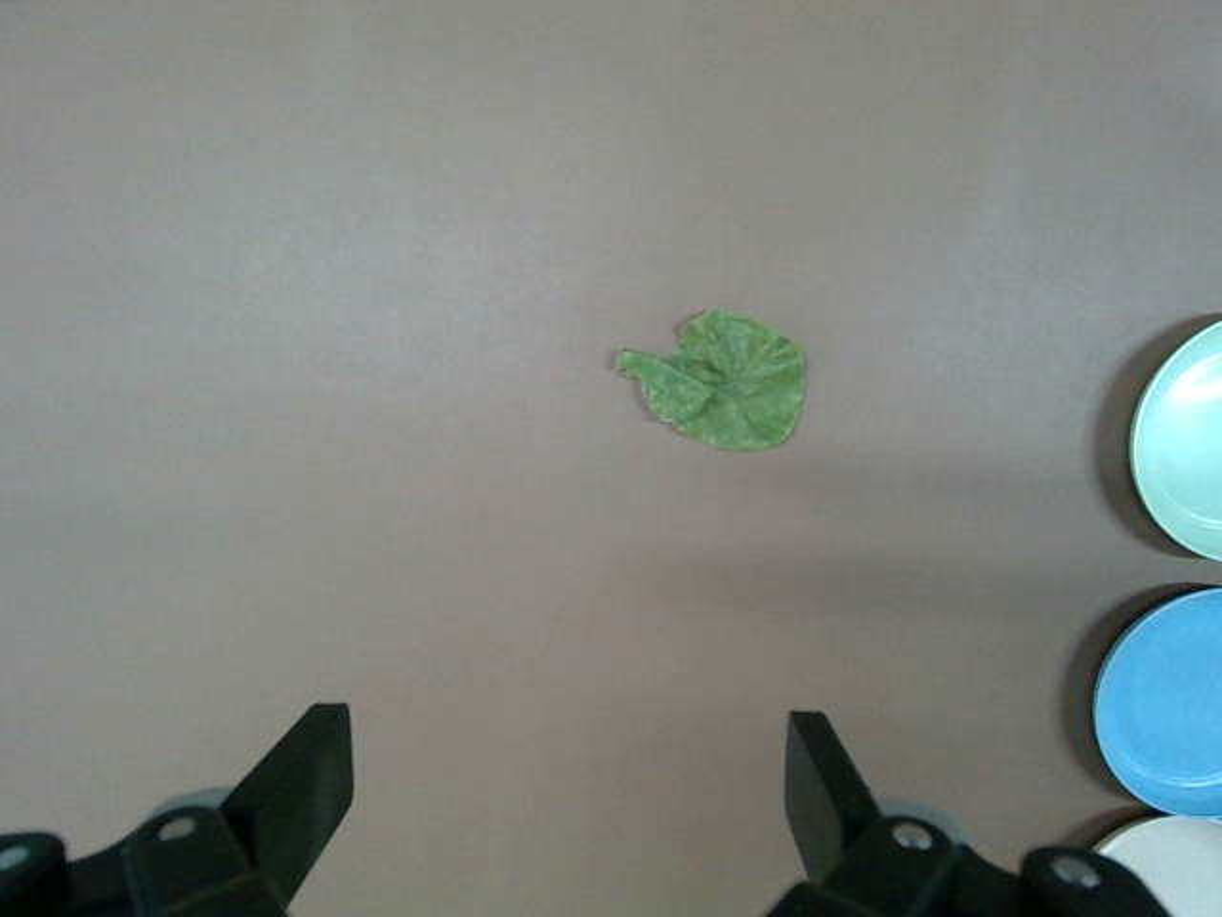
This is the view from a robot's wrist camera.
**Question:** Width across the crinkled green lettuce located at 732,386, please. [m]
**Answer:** 0.140m or so.

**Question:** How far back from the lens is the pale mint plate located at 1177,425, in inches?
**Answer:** It's about 22.8in away.

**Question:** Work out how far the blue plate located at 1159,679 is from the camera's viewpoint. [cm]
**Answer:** About 60.6cm from the camera.

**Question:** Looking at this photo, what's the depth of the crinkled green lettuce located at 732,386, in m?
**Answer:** The camera is 0.584m from the crinkled green lettuce located at 732,386.

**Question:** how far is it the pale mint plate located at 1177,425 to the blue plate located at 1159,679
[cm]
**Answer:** About 21.0cm.

